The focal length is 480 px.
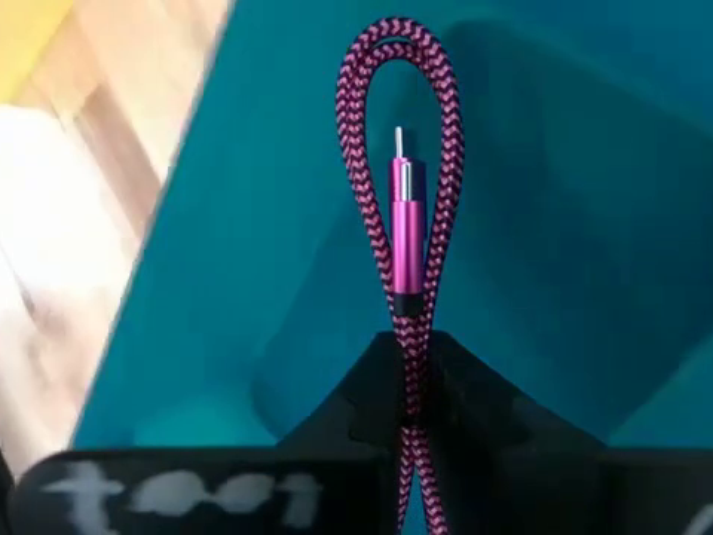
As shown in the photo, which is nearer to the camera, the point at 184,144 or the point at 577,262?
the point at 184,144

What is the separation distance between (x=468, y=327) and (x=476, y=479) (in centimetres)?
8.6

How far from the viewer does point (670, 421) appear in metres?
0.125

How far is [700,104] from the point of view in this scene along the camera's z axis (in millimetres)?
113

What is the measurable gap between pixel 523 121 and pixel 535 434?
0.321 ft

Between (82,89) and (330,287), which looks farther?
(82,89)

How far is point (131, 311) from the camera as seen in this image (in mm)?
124

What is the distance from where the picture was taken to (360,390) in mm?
75

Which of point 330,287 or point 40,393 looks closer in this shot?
point 330,287

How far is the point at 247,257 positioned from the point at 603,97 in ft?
0.353

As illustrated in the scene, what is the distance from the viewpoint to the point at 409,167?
0.095 metres

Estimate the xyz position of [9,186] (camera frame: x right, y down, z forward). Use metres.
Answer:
(-0.184, -0.043, 0.260)

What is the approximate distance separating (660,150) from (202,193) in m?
0.113

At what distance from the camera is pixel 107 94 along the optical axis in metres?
0.213

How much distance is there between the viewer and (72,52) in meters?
0.220

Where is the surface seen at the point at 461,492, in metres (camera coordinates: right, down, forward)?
(0.016, 0.034, 0.071)

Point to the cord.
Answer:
[404,223]

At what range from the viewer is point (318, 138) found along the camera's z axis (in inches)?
5.35
